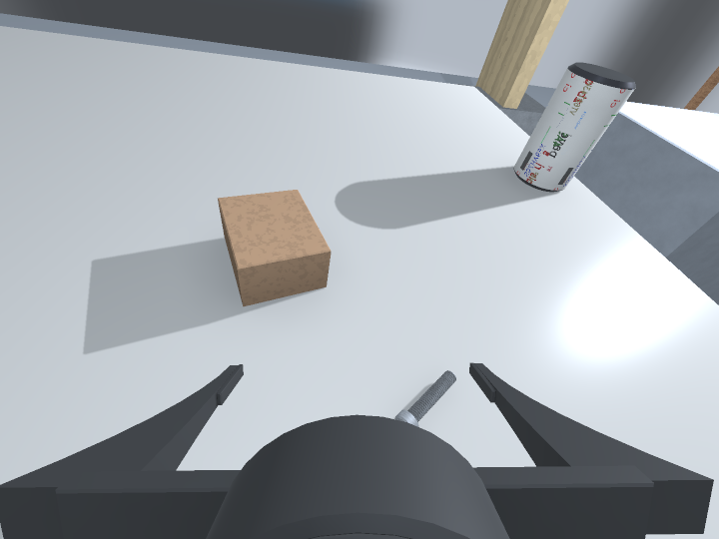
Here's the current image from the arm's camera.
Query: how far is pixel (588,246) from the can at (572,125) in real life
I need it in cm.
Result: 12.7
Query: the depth at the box at (274,246)? I need it in cm.
Result: 20.5
Query: Depth order question: does the can at (572,125) come after the bolt at (427,399) going away from the camera? (yes/no)
Result: Yes
Query: Which is further into the scene, pixel (475,331) or pixel (301,166)?
Result: pixel (301,166)
Query: Can you tell me whether pixel (515,129) or pixel (113,376) is closer to the camera?
Result: pixel (113,376)
Query: For this photo, is pixel (64,342) or pixel (588,246) closer to the camera?
Result: pixel (64,342)
Query: Quick check: how far is the box at (274,246) from the bolt at (427,399)? I need it in cm.
Result: 12.8
Query: Pixel (463,249): less than 60 cm from camera? (yes/no)
Result: Yes
